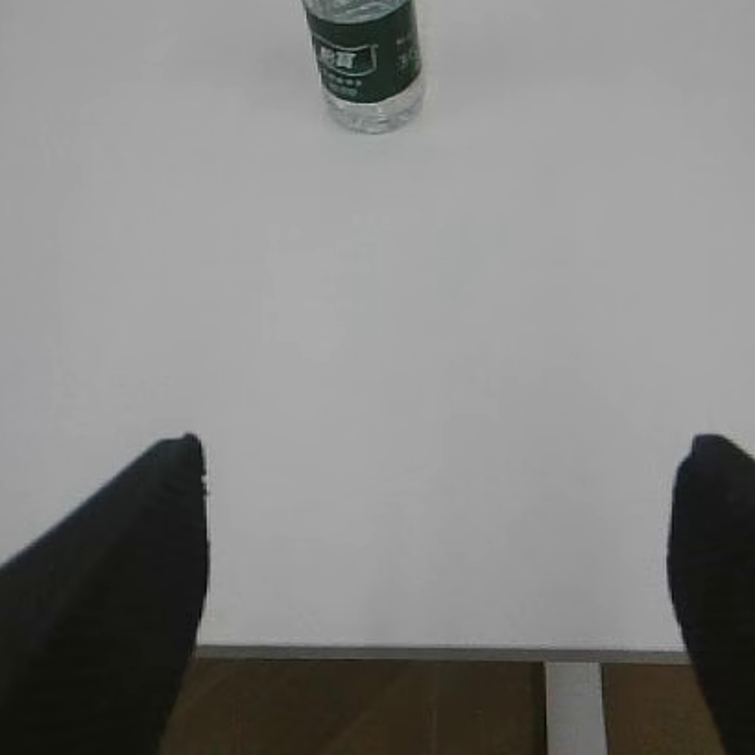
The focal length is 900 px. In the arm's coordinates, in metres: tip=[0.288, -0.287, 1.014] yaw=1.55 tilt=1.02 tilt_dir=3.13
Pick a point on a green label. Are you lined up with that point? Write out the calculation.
Green label: pixel (370, 61)
Where the gripper would land if lowered straight down: (442, 732)
Error right in the picture ≈ -0.031 m
Error up in the picture ≈ 0.312 m
Picture right, in the arm's axes = (cos(yaw), sin(yaw)) = (cos(1.55), sin(1.55)) = (0.021, 1.000)
Picture up, in the arm's axes = (-sin(yaw), cos(yaw)) = (-1.000, 0.021)
Move = error right × picture right + error up × picture up = -0.031 × (0.021, 1.000) + 0.312 × (-1.000, 0.021) = (-0.313, -0.024) m
Goal = tip + move = (0.288, -0.287) + (-0.313, -0.024) = (-0.025, -0.311) m
Length of the move = √((-0.313)² + (-0.024)²) = 0.314 m
Lined up (within 0.02 m)? 0.314 ≥ 0.02, so no
